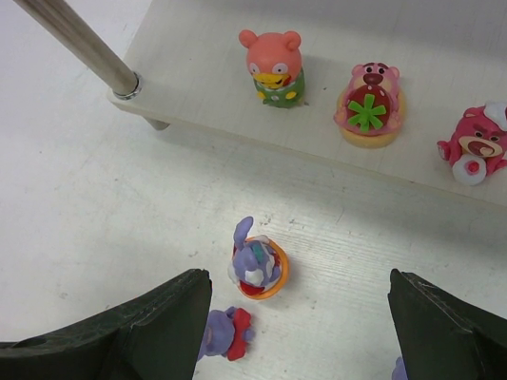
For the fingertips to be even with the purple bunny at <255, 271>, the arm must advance 2.5 in.
